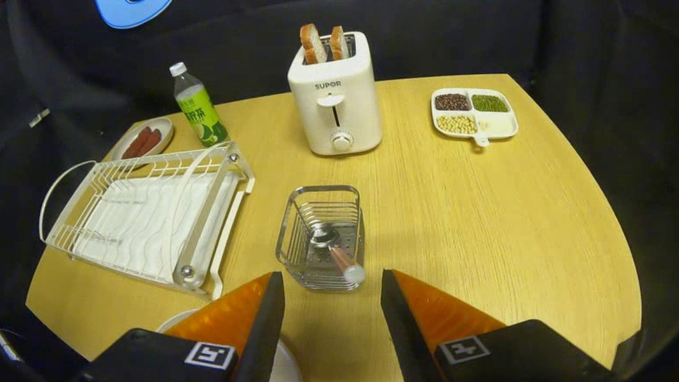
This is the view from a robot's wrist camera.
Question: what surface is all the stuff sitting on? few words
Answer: a light wooden table

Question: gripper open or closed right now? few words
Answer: open, jaws apart

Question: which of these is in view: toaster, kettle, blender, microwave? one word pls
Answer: toaster

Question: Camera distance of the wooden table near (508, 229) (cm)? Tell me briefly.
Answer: 31.2 centimetres from the camera.

